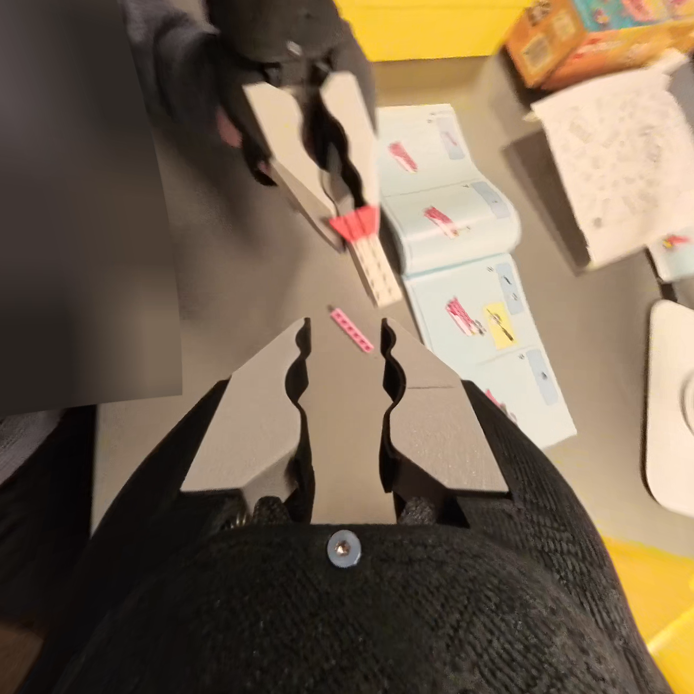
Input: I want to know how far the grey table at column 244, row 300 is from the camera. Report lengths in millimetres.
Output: 252 mm.
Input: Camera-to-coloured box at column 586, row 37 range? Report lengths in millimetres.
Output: 303 mm.
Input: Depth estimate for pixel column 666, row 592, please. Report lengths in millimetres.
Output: 179 mm.
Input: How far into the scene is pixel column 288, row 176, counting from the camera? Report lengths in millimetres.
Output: 166 mm.
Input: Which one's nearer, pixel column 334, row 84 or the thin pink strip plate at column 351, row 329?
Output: Pixel column 334, row 84.
